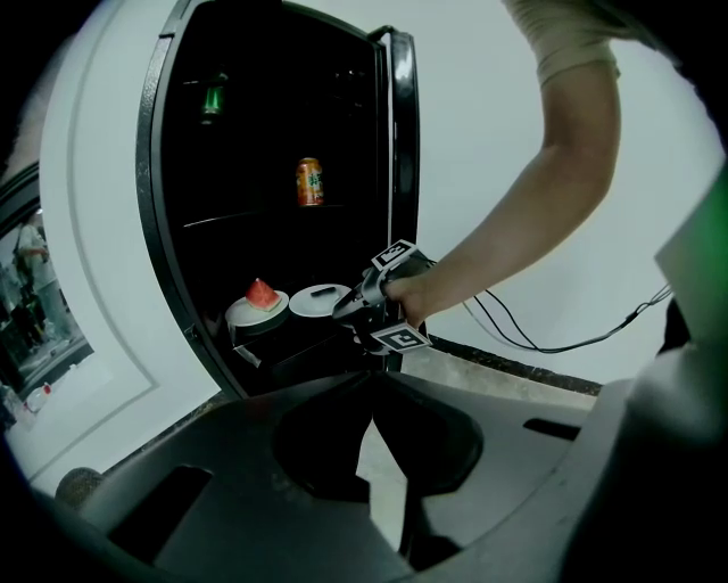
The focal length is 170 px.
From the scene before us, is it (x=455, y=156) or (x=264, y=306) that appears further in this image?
(x=455, y=156)

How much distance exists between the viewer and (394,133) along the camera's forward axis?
239mm

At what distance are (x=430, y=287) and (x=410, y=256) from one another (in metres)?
0.06

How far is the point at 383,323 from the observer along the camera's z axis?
7.68 inches

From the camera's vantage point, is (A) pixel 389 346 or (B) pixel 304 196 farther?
(B) pixel 304 196

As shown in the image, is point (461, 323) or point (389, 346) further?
point (461, 323)

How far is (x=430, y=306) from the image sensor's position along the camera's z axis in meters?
0.21

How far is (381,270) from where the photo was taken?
0.753 feet

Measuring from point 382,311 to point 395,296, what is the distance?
2.7 centimetres

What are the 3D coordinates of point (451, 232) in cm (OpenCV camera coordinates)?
(30.7, -21.2, 58.3)

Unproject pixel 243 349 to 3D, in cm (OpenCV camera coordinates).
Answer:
(-22.3, 10.6, 26.3)

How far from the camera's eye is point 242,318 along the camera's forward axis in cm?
31.3

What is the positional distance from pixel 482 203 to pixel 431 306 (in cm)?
52.6

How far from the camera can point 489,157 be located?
0.41 meters

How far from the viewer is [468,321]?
68.1cm

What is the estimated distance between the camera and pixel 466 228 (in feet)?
1.79

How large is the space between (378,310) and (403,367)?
653mm

